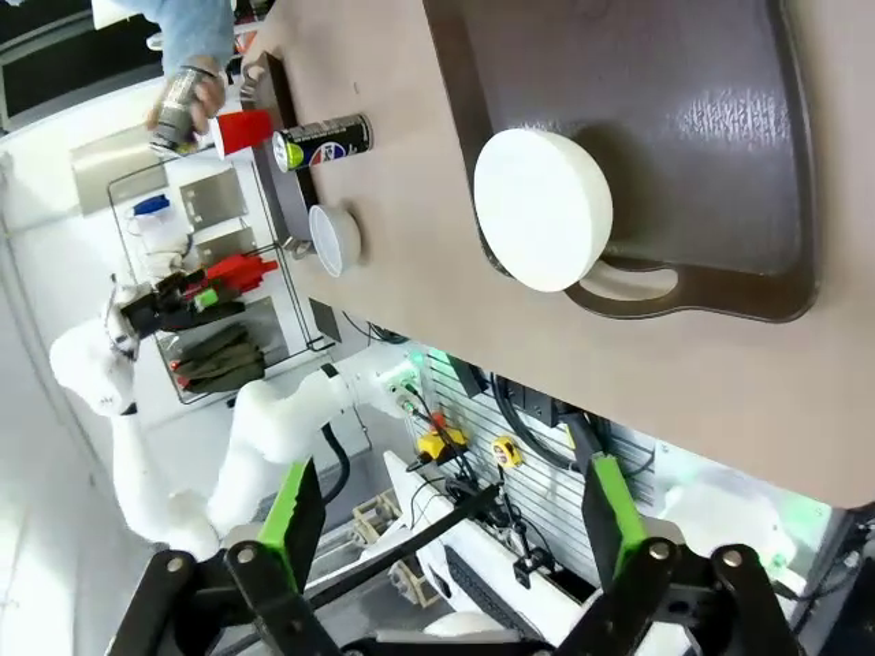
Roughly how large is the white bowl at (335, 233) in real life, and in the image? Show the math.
Actual size ≈ 9.6 cm
Edges: (326, 207), (347, 269)
Size in the image = √((347 - 326)² + (269 - 207)²) = 65 px
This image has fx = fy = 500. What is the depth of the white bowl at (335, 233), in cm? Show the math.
Depth = focal length · actual size / size in the image = 500 · 9.6 / 65 = 73.8 cm
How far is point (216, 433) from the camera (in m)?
4.006
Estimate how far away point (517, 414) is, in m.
0.818
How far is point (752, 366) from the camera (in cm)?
27.5
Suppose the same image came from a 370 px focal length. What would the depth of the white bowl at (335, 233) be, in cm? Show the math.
Depth = focal length · actual size / size in the image = 370 · 9.6 / 65 = 54.6 cm
